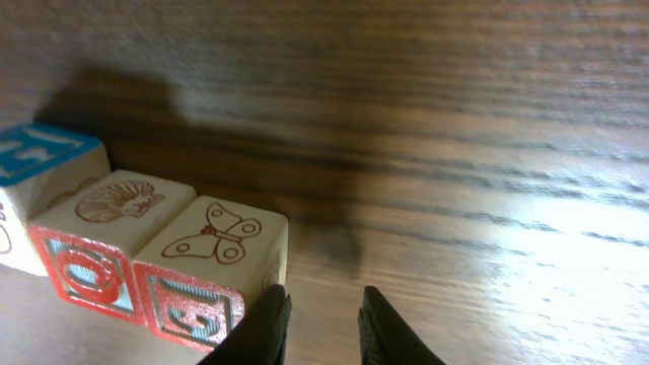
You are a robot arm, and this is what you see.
Input: Lateral offset, tool tip to the red-printed block at [195, 308] in m? A rough figure will do.
Output: 0.03 left
Input: What's the range from the camera to the red-printed block at [195, 308] in m? A rough figure will do. Leave out the unit.
Output: 0.08
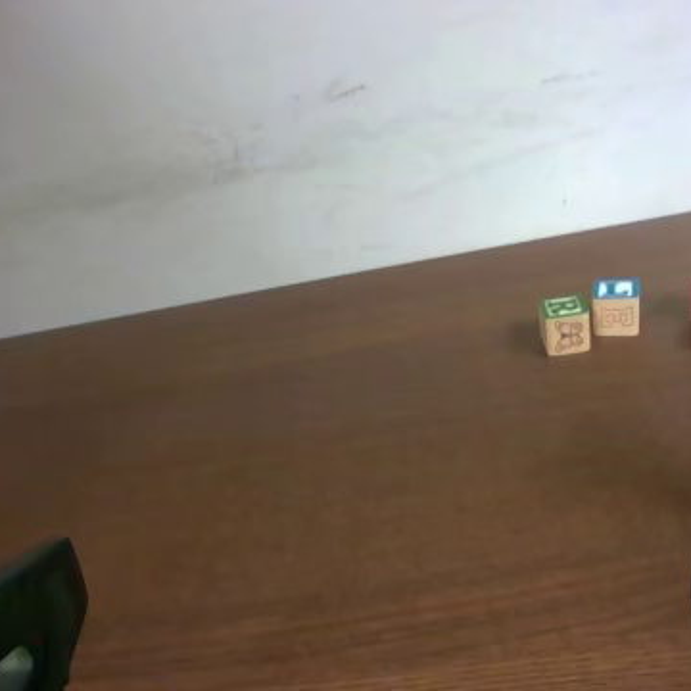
Input: Lateral offset, tool tip to the blue-faced cube at [615, 290] in m? A rough figure will do.
Output: 0.16 right
Input: What's the range from the camera to the blue-faced cube at [615, 290] in m? A rough figure will do. Leave out the unit.
Output: 0.44
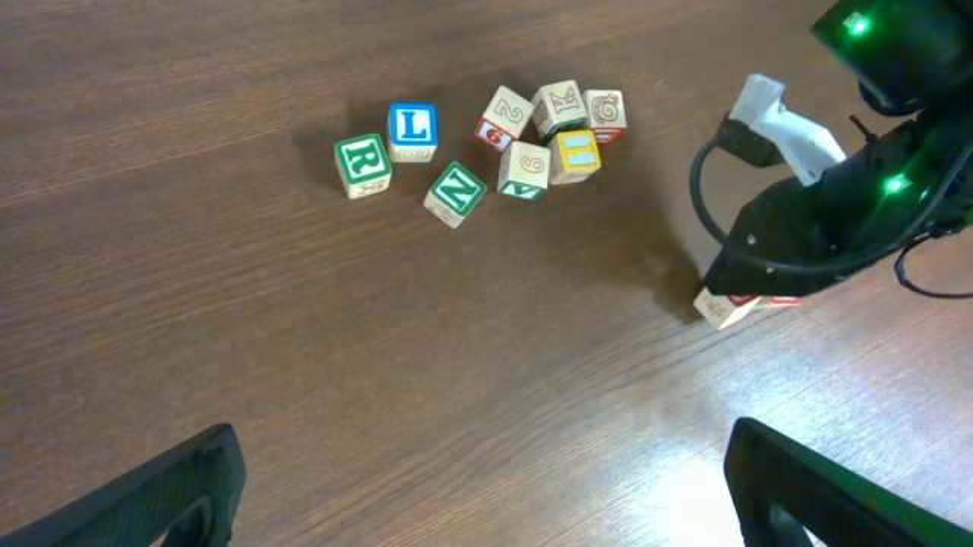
Input: Lateral offset, tool tip to the blue-faced cube at [414, 123] in m? A rough figure will do.
Output: 0.05 left
Input: What's the range from the camera to the blue-faced cube at [414, 123] in m? A rough figure will do. Leave out the unit.
Output: 0.33
